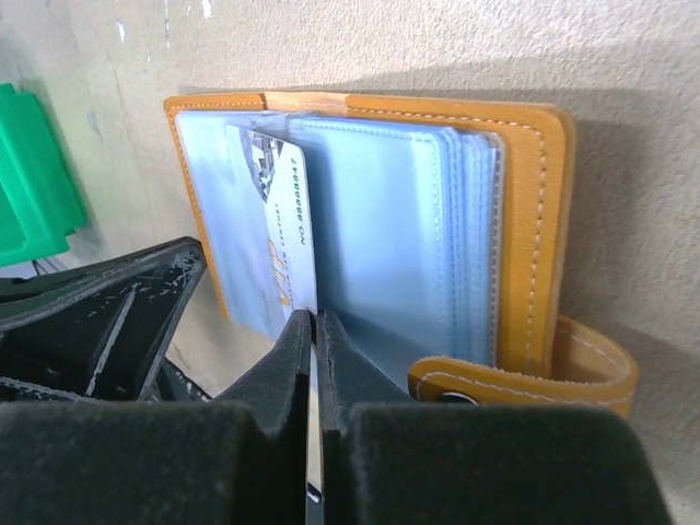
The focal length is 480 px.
| the surface at (161, 130) z distance from camera | 21 centimeters |
| the surface at (237, 264) / the surface at (677, 174) distance | 14 centimeters |
| the surface at (690, 76) camera depth | 8 centimeters |
| the surface at (677, 174) camera range | 8 centimeters |
